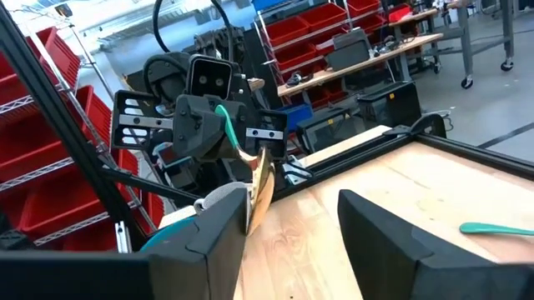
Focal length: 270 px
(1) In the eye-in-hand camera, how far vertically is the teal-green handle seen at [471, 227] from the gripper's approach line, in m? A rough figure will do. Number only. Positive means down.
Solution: 0.18
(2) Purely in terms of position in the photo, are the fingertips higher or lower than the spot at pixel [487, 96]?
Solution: lower
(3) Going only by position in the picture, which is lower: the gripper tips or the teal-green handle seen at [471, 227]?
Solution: the teal-green handle seen at [471, 227]
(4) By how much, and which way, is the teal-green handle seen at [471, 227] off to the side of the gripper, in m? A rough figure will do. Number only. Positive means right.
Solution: 0.28
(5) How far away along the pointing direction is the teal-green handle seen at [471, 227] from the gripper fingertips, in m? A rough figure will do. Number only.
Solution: 0.22
